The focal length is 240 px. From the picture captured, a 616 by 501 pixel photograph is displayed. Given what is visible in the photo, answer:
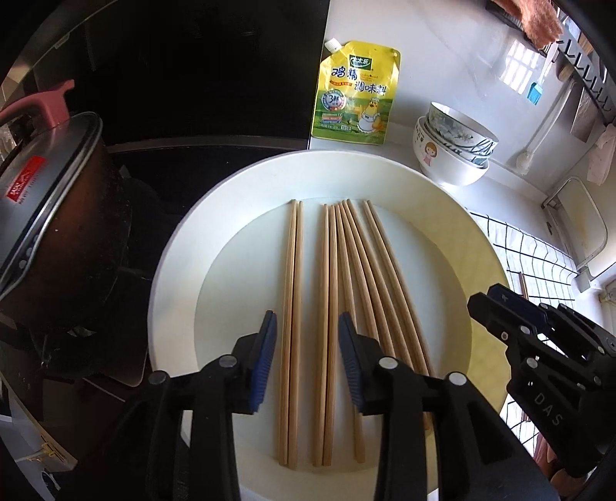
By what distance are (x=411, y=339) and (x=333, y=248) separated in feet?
0.347

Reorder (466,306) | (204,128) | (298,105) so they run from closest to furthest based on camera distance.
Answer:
(466,306) → (298,105) → (204,128)

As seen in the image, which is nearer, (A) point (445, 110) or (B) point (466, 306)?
(B) point (466, 306)

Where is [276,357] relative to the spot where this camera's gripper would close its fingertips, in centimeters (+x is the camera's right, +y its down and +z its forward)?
(-2.3, 3.9, 3.4)

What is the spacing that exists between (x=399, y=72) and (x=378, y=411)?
0.409 metres

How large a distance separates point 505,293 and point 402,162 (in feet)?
0.954

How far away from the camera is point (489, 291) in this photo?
0.135 metres

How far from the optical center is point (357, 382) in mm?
77

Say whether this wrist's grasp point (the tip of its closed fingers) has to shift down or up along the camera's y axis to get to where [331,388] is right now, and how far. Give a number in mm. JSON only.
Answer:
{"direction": "down", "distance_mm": 61}

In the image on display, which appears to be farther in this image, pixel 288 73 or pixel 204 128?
pixel 204 128

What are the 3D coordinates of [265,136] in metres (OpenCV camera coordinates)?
(-0.062, -0.181, 0.314)

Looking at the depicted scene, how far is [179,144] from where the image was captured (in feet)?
1.015

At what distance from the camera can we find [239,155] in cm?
30.7

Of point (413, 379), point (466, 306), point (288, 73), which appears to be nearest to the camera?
point (413, 379)

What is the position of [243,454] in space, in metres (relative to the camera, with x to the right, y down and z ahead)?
(-0.043, 0.130, 0.112)

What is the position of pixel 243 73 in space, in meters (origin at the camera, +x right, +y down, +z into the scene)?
(-0.081, -0.234, 0.222)

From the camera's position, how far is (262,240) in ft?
0.691

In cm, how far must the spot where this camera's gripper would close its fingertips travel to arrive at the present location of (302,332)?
5.0

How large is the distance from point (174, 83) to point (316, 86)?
0.199 metres

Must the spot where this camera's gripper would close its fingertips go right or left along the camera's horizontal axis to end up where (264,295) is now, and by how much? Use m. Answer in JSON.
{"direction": "left", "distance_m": 0.034}

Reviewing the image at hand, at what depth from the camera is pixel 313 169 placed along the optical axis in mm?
211

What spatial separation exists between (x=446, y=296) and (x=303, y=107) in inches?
11.36

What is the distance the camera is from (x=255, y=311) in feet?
0.592

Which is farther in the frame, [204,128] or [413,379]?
[204,128]

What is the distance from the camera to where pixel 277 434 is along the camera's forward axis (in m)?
0.135

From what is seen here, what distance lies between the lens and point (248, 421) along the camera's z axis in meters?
0.138

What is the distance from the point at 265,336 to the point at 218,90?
31.3 centimetres
